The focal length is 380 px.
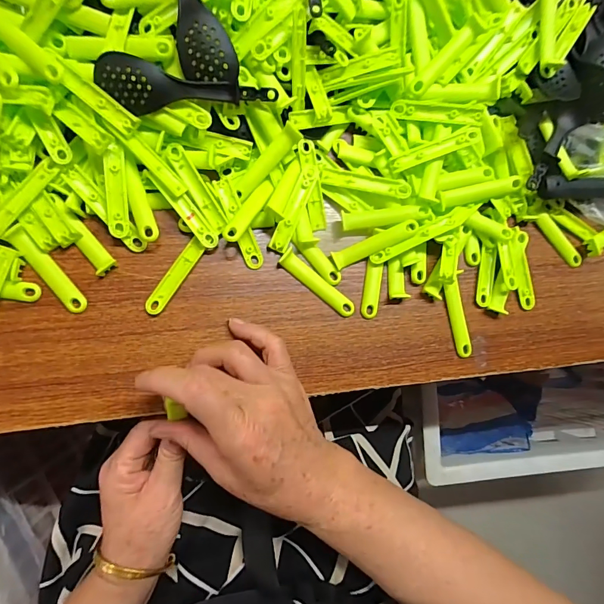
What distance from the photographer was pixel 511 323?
13.63 inches

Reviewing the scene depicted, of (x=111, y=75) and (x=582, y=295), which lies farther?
(x=582, y=295)

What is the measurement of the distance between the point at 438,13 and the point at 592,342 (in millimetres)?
320

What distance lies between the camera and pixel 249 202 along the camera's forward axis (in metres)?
0.31

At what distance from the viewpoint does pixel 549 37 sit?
32.1 cm

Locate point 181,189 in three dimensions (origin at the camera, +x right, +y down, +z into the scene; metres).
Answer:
(-0.093, -0.087, 0.295)

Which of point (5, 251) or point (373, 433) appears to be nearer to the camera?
point (5, 251)

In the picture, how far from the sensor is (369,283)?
1.084 ft

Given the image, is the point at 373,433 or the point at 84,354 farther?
the point at 373,433

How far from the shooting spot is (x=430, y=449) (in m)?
0.53

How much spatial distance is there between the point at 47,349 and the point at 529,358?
0.40m

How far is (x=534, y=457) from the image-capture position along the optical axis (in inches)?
21.74

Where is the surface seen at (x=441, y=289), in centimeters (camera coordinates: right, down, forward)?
(12.5, -1.1, 33.9)

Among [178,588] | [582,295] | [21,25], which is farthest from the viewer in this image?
[582,295]

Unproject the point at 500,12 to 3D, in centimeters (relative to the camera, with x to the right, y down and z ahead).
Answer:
(16.8, -24.5, 32.2)

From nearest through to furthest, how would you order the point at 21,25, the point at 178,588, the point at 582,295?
the point at 21,25, the point at 178,588, the point at 582,295

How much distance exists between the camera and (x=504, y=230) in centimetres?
33.2

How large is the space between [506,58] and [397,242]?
0.18 m

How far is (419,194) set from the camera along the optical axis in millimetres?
319

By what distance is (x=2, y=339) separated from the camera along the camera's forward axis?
281 mm

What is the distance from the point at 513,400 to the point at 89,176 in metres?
0.75

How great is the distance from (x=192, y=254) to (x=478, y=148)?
0.864 feet

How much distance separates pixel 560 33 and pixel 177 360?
1.378 ft
